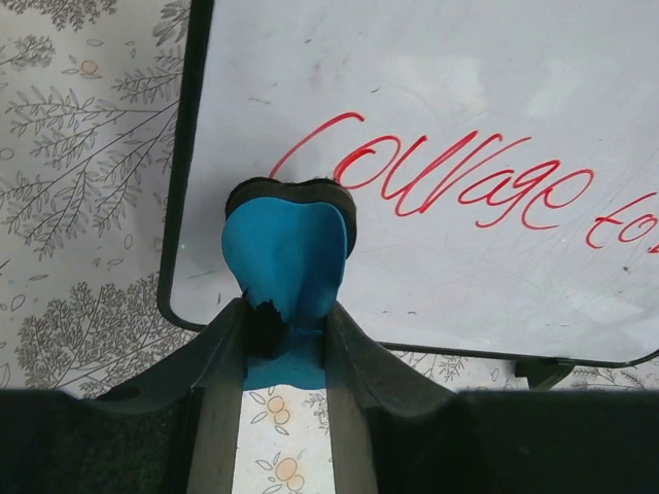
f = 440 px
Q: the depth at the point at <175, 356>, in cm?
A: 9.2cm
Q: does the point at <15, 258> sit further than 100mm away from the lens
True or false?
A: True
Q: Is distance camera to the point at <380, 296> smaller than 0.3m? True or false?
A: True
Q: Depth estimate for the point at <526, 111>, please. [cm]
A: 14.2cm
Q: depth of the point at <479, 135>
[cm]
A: 14.6cm
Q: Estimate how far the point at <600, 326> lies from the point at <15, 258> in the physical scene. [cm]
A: 30.7cm
